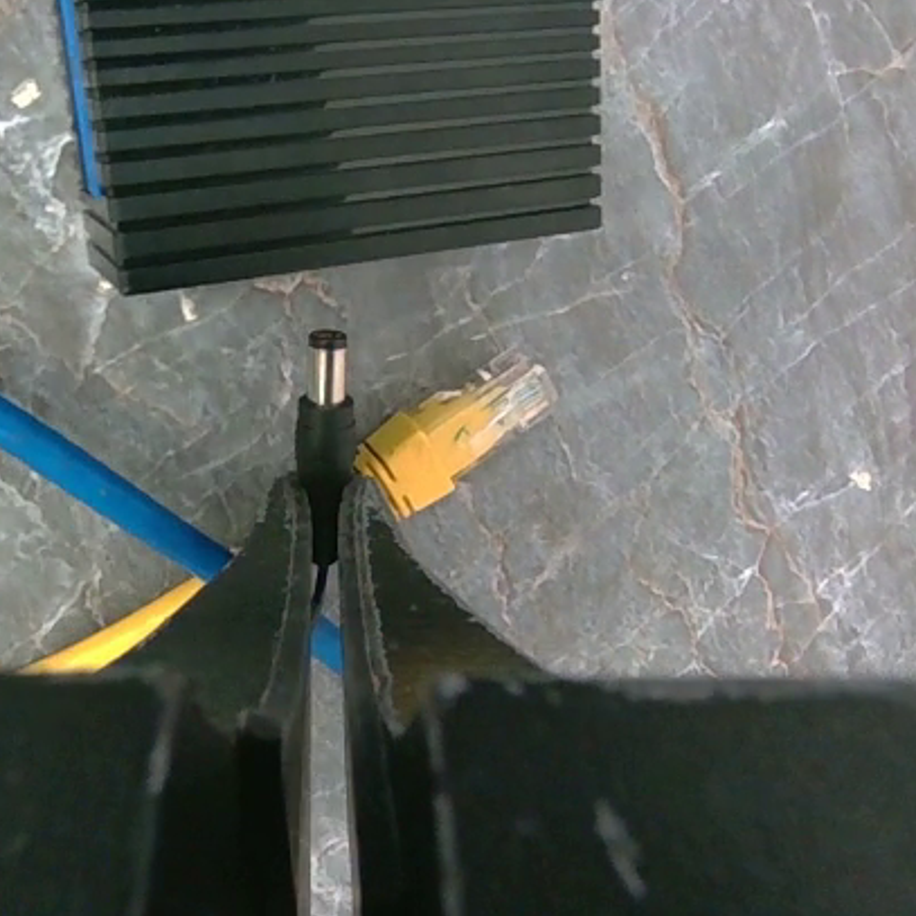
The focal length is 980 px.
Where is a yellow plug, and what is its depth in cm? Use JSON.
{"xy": [433, 442], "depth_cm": 15.3}
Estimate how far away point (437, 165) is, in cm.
12.1
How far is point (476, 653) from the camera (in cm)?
8.2
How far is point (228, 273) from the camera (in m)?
0.12
